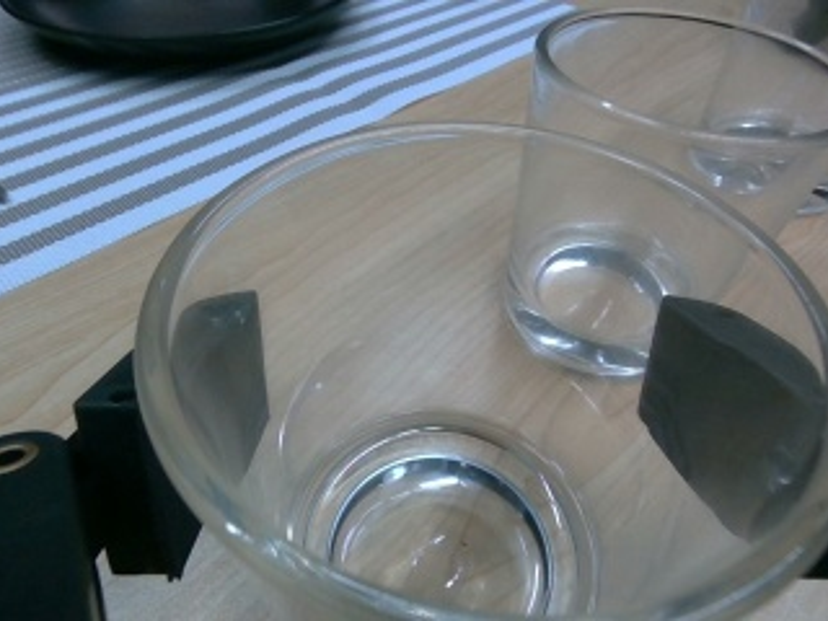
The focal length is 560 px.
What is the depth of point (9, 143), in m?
0.25
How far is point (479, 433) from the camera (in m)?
0.14
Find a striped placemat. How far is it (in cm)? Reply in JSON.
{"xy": [109, 146], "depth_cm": 25.4}
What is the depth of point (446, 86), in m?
0.31
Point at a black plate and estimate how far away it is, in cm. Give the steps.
Location: (216, 37)
Endpoints: (34, 29), (327, 29)
Span in pixels = 327 - 34 = 293 px
Physical span: about 16.1 cm
Distance from the camera = focal length * physical span / span in pixels = 560 * 16.1 / 293 = 30.8 cm
